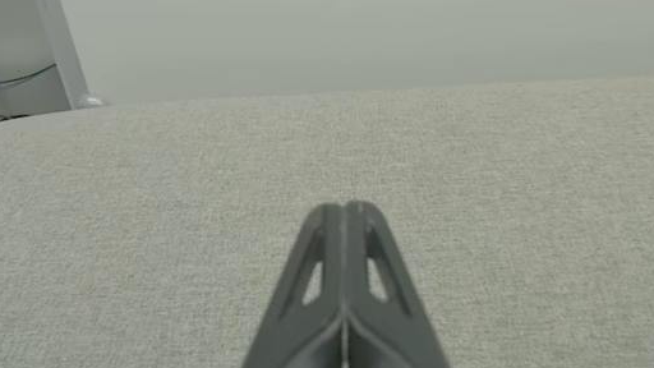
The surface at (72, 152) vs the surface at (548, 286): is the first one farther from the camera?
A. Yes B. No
A
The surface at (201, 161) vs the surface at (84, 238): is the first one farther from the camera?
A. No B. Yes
B
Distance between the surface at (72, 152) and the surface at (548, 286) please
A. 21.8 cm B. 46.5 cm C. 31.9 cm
C
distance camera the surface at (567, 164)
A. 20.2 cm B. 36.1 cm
B
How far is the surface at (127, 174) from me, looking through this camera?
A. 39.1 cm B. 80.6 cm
A
